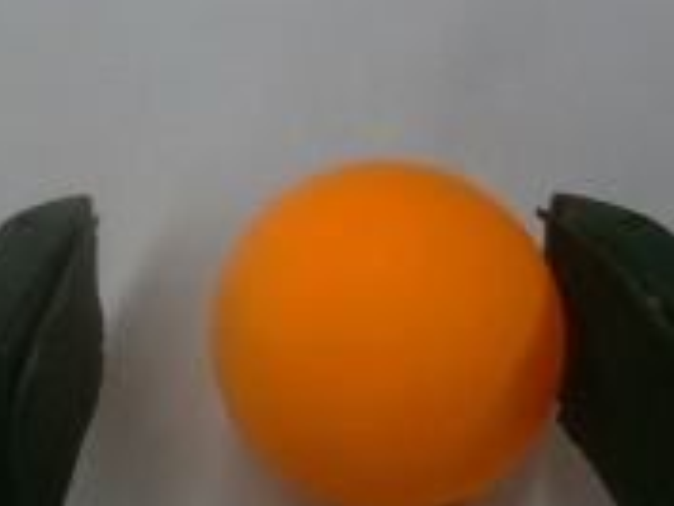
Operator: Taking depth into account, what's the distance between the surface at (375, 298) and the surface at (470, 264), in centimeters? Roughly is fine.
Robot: 1
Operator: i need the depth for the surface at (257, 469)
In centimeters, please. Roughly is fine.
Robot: 11
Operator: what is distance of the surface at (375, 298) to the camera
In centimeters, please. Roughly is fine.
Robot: 8
